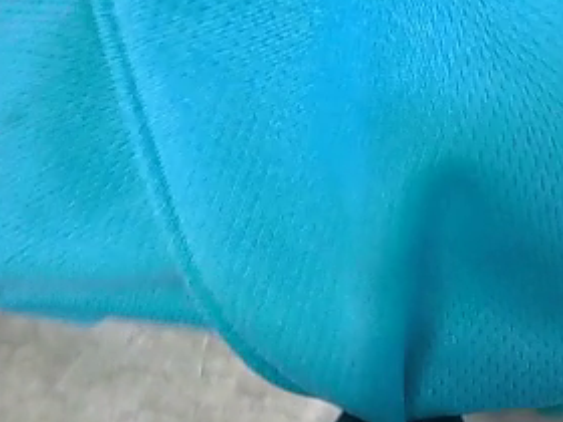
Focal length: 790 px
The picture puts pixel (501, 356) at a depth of thirteen centimetres.
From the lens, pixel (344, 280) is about thirteen centimetres away.
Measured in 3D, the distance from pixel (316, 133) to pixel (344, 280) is two centimetres.
